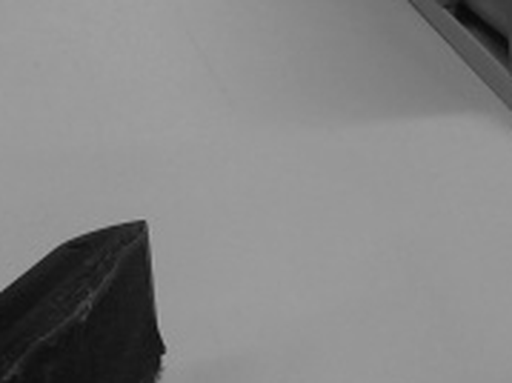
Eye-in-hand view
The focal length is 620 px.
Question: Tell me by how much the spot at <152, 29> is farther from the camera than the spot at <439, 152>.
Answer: 0.082 m

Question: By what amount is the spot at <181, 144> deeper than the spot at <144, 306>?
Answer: 0.141 m

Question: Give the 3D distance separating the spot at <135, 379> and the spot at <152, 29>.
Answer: 0.243 m

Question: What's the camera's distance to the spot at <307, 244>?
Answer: 0.191 m

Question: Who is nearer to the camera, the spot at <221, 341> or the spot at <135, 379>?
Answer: The spot at <135, 379>

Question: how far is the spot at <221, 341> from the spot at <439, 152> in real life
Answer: 0.113 m

